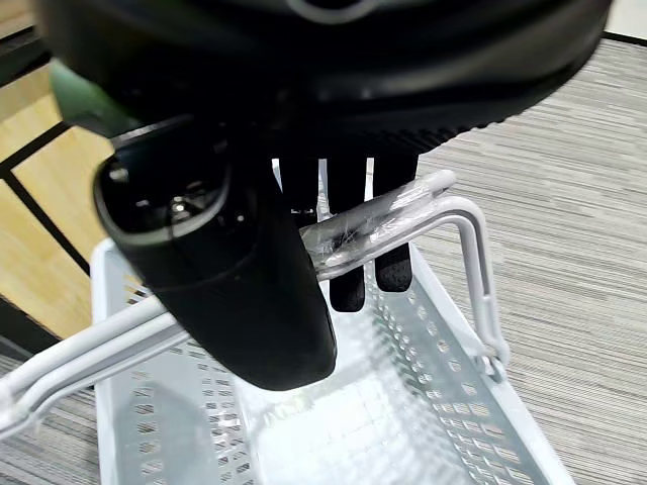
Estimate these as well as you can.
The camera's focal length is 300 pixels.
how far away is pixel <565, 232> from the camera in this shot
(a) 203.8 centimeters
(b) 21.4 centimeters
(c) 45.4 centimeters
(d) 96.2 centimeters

(d)

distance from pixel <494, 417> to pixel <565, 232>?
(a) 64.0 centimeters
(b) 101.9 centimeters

(b)

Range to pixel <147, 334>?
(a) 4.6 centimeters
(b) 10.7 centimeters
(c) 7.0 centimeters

(b)

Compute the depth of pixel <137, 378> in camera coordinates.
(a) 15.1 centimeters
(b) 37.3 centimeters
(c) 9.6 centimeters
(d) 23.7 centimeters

(d)

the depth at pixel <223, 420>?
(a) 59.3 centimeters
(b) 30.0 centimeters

(b)

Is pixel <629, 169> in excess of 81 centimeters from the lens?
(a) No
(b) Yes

(b)

